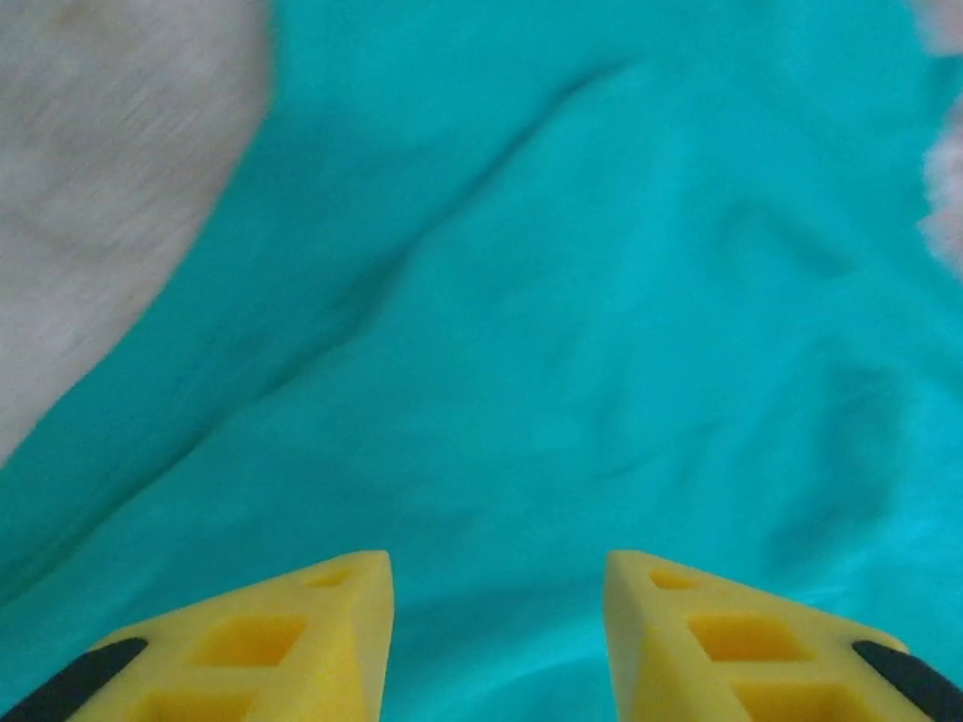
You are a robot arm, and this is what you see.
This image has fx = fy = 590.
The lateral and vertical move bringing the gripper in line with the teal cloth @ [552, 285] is 2 centimetres to the right and 2 centimetres up.
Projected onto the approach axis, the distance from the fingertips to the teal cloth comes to 9 centimetres.
